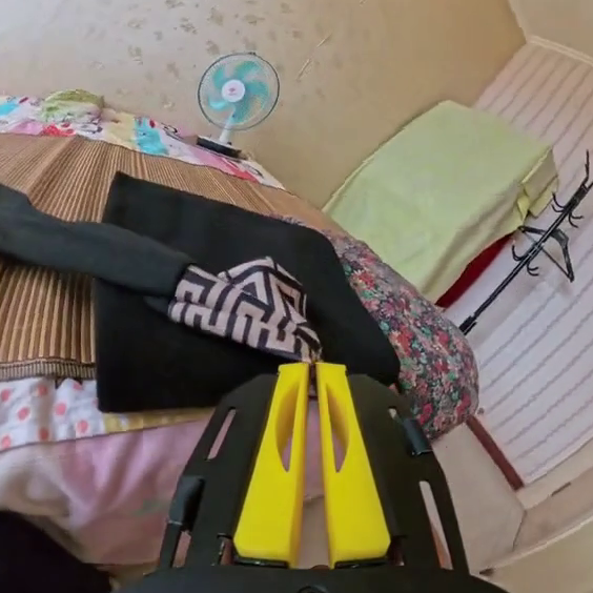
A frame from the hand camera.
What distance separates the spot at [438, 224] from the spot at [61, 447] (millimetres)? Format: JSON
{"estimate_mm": 1818}
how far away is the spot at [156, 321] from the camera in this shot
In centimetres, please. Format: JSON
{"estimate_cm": 22.5}
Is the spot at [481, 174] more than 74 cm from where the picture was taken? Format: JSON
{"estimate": true}
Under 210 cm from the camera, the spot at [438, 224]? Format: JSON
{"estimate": true}
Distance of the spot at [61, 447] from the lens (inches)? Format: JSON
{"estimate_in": 6.1}
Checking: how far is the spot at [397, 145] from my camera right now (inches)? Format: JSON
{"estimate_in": 73.3}
